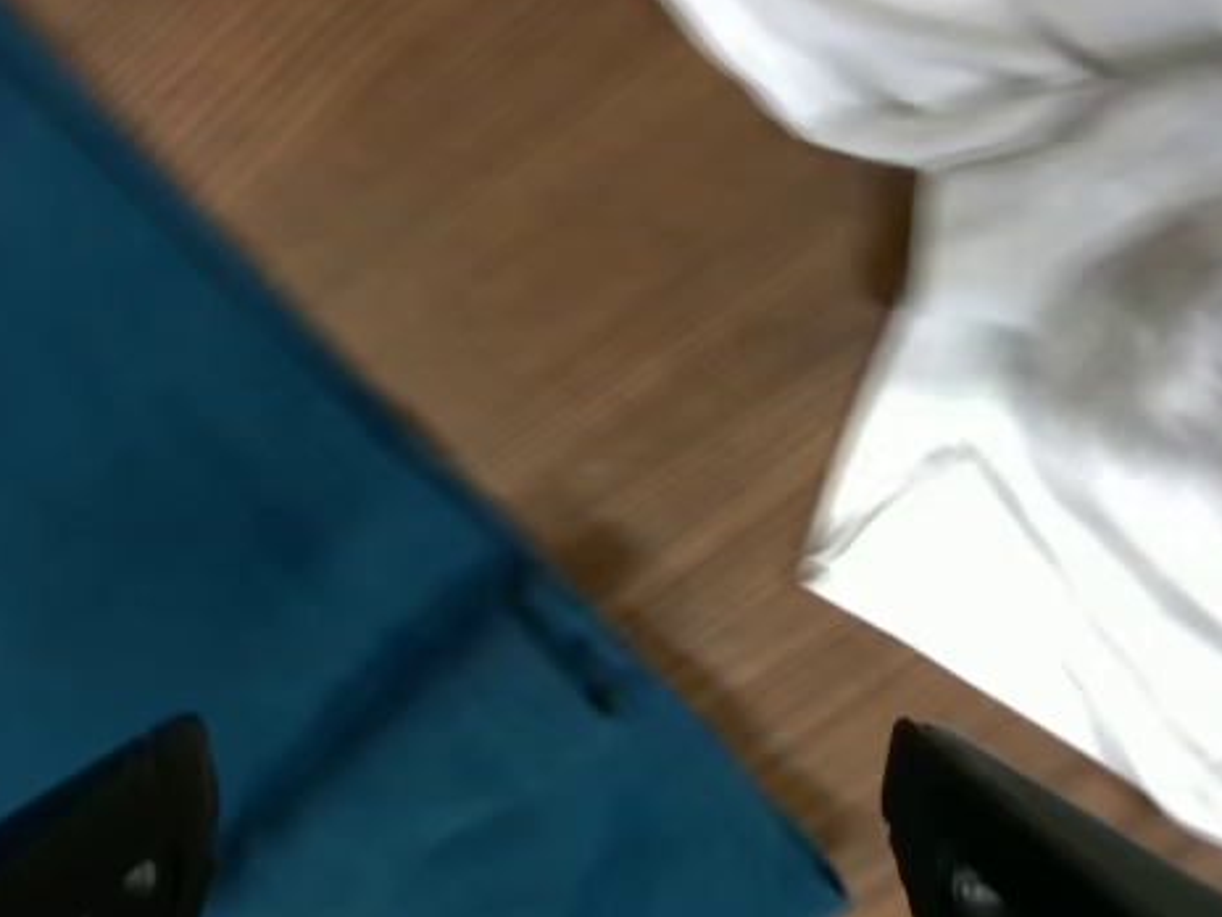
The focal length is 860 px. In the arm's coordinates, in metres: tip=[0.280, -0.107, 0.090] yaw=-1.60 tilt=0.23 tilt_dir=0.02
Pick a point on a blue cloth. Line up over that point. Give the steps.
Blue cloth: at (98, 525)
Going straight down, the gripper lands at: (575, 512)
Offset right in the picture ≈ -0.113 m
Offset up in the picture ≈ -0.005 m
Picture right, in the arm's axes = (cos(yaw), sin(yaw)) = (cos(-1.60), sin(-1.60)) = (-0.029, -1.000)
Picture up, in the arm's axes = (-sin(yaw), cos(yaw)) = (1.000, -0.029)
Move = offset right · picture right + offset up · picture up = -0.113 · (-0.029, -1.000) + (-0.005) · (1.000, -0.029) = (-0.002, 0.113) m
Target = tip + move = (0.280, -0.107) + (-0.002, 0.113) = (0.278, 0.006) m
Length of the move = √((-0.002)² + 0.113²) = 0.113 m
Lined up to begin with (within 0.02 m)? 0.113 ≥ 0.02, so no
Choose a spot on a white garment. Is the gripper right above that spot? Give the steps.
White garment: at (1117, 523)
Going straight down, the gripper lands at: (575, 512)
Offset right in the picture ≈ 0.115 m
Offset up in the picture ≈ 0.003 m
Picture right, in the arm's axes = (cos(yaw), sin(yaw)) = (cos(-1.60), sin(-1.60)) = (-0.029, -1.000)
Picture up, in the arm's axes = (-sin(yaw), cos(yaw)) = (1.000, -0.029)
Move = offset right · picture right + offset up · picture up = 0.115 · (-0.029, -1.000) + 0.003 · (1.000, -0.029) = (0.000, -0.115) m
Target = tip + move = (0.280, -0.107) + (0.000, -0.115) = (0.280, -0.222) m
Length of the move = √(0.000² + (-0.115)²) = 0.115 m
Lined up (within 0.02 m)? 0.115 ≥ 0.02, so no
